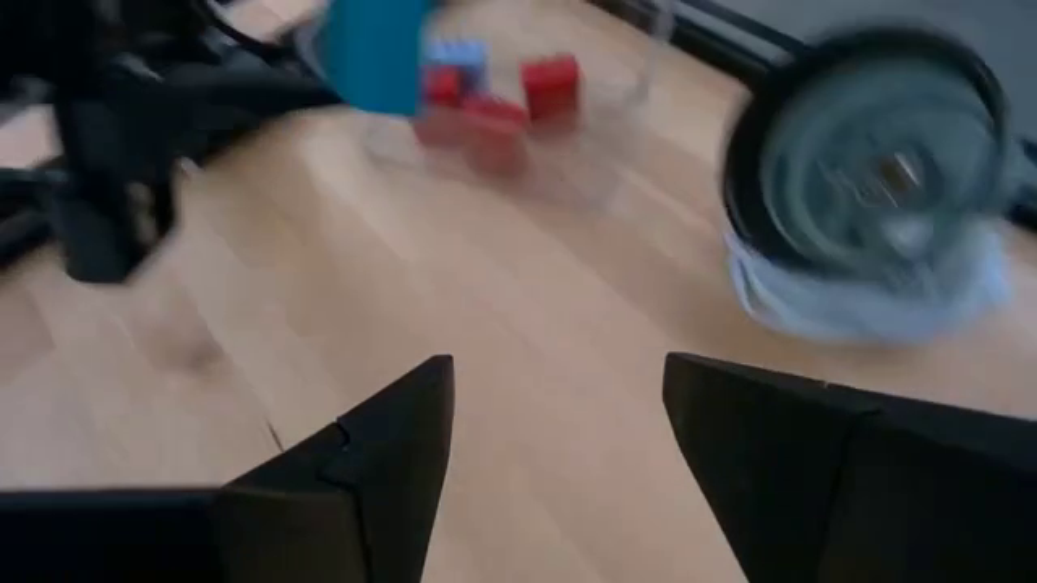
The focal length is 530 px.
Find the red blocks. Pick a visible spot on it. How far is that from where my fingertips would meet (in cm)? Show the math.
Where the fingertips would meet: at (569, 380), depth ≈ 10.9 cm
Red blocks: at (551, 85), depth ≈ 41.2 cm
Ahead = object depth - fingertip depth = 41.2 - 10.9 = 30.3 cm
Right of the fingertips ≈ 1.6 cm
Down from the fingertips ≈ -18.0 cm
Straight-line distance = sqrt(ahead^2 + right^2 + down^2) = sqrt(30.3^2 + 1.6^2 + (-18.0)^2) = 35.3 cm
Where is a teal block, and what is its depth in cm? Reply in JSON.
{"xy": [376, 54], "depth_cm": 13.5}
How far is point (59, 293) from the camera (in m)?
0.419
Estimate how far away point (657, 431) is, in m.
0.328
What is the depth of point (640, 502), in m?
0.309
